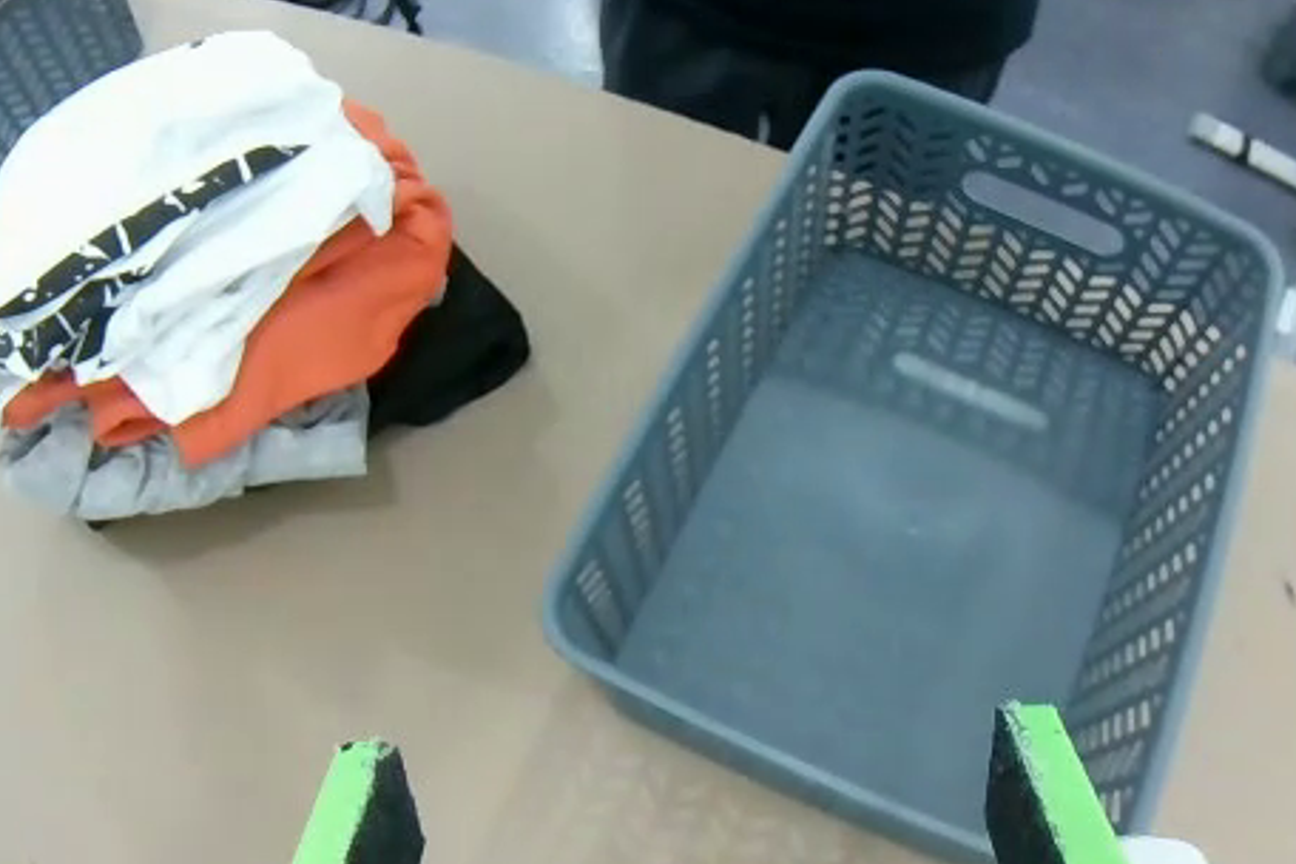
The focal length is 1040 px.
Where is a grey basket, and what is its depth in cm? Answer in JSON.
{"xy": [922, 487], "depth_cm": 50.2}
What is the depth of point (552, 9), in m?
1.847
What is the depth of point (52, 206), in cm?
36.7
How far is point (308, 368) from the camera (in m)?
0.413
